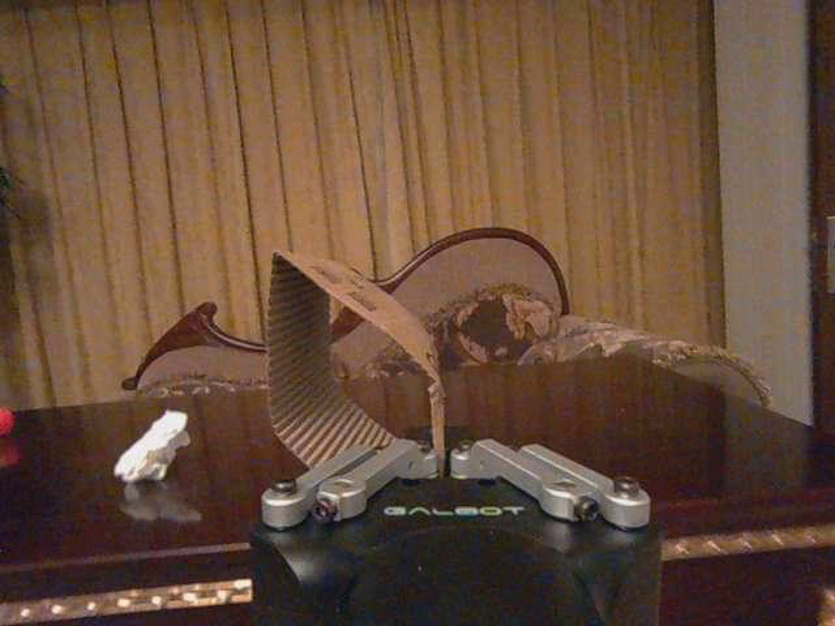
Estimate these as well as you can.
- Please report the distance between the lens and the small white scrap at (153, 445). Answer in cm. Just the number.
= 44.2
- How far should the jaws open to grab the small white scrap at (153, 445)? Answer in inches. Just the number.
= 1.4
